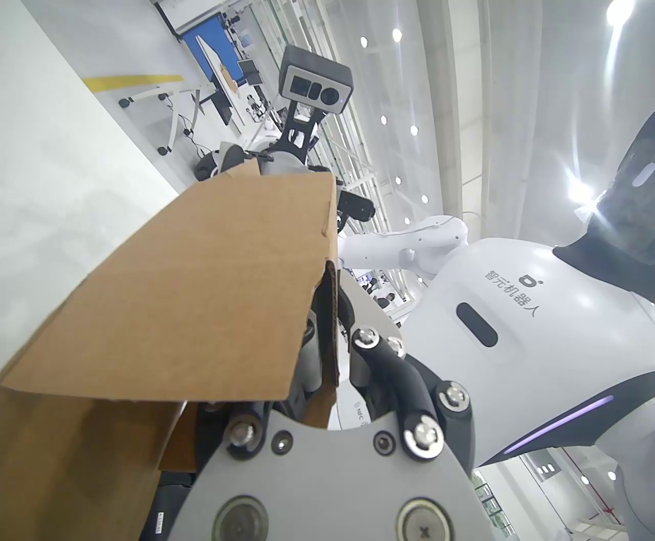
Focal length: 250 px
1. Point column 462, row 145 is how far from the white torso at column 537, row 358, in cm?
526.9 centimeters
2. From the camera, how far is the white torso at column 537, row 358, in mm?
251 millimeters
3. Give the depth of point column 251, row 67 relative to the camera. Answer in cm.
371.3 centimeters
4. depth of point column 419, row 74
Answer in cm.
438.7 centimeters
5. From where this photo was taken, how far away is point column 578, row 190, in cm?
333.2 centimeters
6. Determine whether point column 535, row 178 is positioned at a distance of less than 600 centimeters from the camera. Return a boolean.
True
